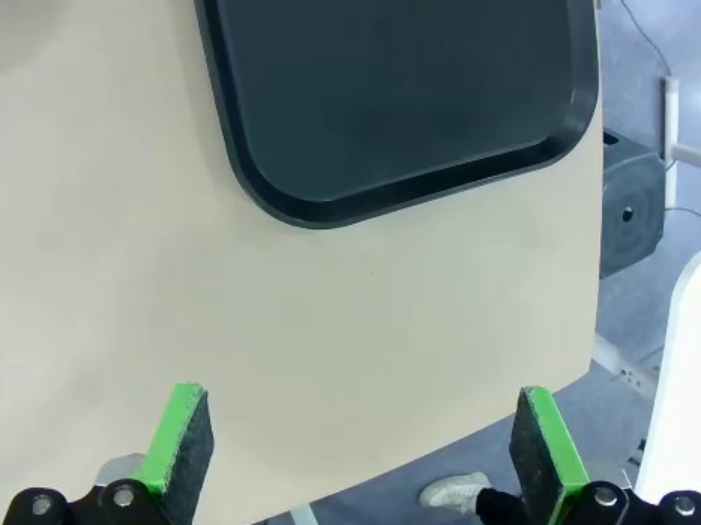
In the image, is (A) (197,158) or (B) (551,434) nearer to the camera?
(B) (551,434)

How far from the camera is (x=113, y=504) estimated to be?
8.6cm

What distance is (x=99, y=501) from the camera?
89mm

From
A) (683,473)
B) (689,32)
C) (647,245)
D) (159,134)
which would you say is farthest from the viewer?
(689,32)

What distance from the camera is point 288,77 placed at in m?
0.296

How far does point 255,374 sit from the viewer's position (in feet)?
1.202

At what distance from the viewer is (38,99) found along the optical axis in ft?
0.826

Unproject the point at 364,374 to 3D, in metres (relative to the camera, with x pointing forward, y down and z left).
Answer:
(0.401, 0.084, -0.010)

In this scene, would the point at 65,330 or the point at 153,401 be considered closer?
the point at 65,330

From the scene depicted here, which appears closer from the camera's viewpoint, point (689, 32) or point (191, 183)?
point (191, 183)

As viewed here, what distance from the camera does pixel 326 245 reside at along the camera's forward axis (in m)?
0.351

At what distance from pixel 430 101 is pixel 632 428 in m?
2.435

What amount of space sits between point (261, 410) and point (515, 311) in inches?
8.64

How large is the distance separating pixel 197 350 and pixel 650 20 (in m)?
1.768

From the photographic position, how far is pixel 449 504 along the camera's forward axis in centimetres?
182.2

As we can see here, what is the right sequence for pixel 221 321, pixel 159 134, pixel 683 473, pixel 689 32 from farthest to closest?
pixel 689 32 > pixel 683 473 > pixel 221 321 > pixel 159 134

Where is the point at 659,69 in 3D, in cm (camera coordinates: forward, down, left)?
(154.9, -65.7, -104.0)

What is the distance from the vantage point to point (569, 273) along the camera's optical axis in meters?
0.446

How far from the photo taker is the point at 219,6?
10.51 inches

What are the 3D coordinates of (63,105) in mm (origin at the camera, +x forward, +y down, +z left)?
(259, -85, 156)

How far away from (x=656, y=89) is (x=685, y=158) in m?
0.263

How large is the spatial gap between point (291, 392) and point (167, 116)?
210 millimetres

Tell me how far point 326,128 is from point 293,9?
0.073 meters
